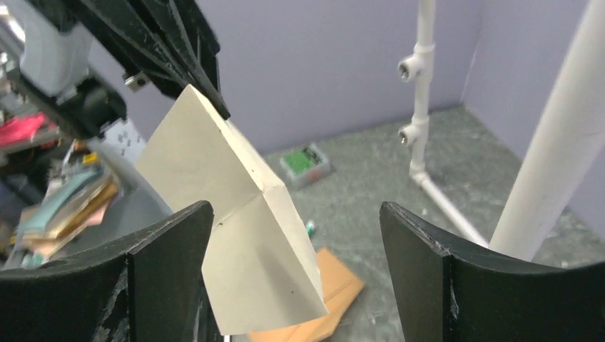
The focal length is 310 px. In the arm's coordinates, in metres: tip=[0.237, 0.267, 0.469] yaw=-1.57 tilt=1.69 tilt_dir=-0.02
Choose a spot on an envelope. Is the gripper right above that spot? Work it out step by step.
Envelope: at (200, 163)
Going straight down, the gripper lands at: (308, 249)
Offset right in the picture ~ -0.054 m
Offset up in the picture ~ 0.033 m
Picture right, in the arm's axes = (cos(yaw), sin(yaw)) = (cos(-1.57), sin(-1.57)) = (0.001, -1.000)
Picture up, in the arm's axes = (-sin(yaw), cos(yaw)) = (1.000, 0.001)
Move = offset right * picture right + offset up * picture up = -0.054 * (0.001, -1.000) + 0.033 * (1.000, 0.001) = (0.033, 0.054) m
Goal = tip + move = (0.237, 0.267) + (0.033, 0.054) = (0.270, 0.321) m
Length of the move = sqrt(0.033**2 + 0.054**2) = 0.063 m
Lined up (within 0.02 m)? 0.063 >= 0.02, so no
